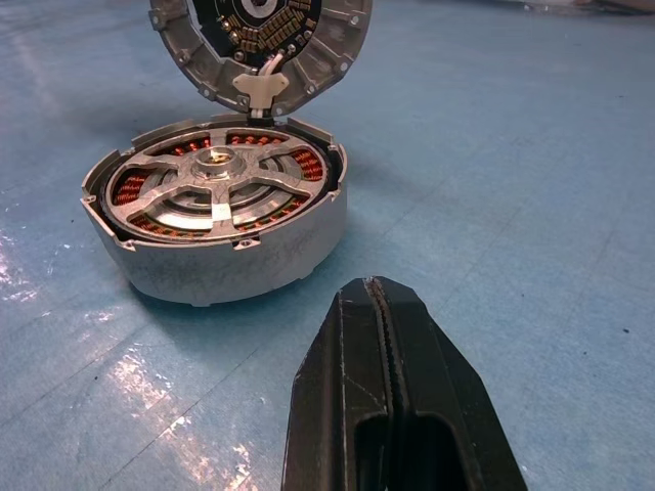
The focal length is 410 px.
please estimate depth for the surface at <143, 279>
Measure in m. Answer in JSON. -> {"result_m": 0.135}
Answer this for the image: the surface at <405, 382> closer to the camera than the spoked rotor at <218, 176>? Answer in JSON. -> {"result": true}
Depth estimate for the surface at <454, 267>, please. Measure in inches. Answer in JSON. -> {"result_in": 6.3}
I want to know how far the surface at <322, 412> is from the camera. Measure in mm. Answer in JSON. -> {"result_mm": 61}
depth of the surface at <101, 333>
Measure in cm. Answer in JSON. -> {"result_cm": 14.4}
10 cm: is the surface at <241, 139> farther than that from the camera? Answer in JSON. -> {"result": true}
